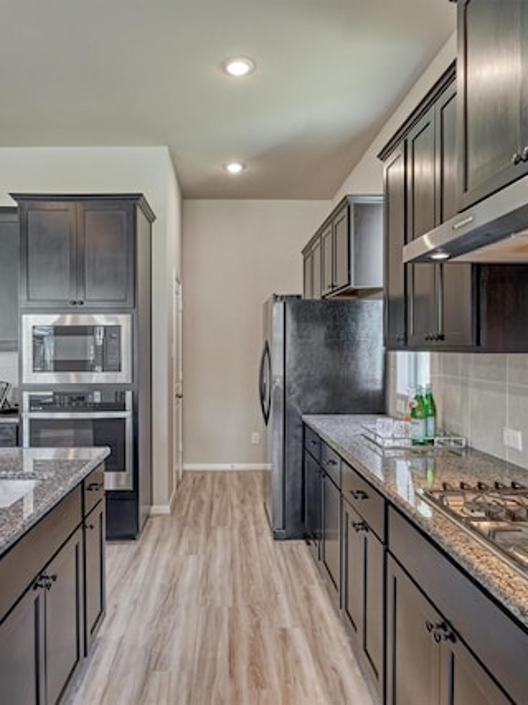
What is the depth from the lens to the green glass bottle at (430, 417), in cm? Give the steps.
Opposite edges: (428, 383), (431, 443)
True size across the view ≈ 29.4 cm
Size in the image = √((431 − 428)² + (443 − 383)²) = 60 px
Focal length ≈ 540 px
Distance from the camera = focal length × true size ÷ size in the image = 540 × 29.4 ÷ 60 = 264.6 cm
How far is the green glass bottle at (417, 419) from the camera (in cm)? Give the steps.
Opposite edges: (418, 386), (420, 444)
True size across the view ≈ 29.0 cm
Size in the image = √((420 − 418)² + (444 − 386)²) = 58 px
Distance from the camera = focal length × true size ÷ size in the image = 540 × 29.0 ÷ 58 = 270.0 cm
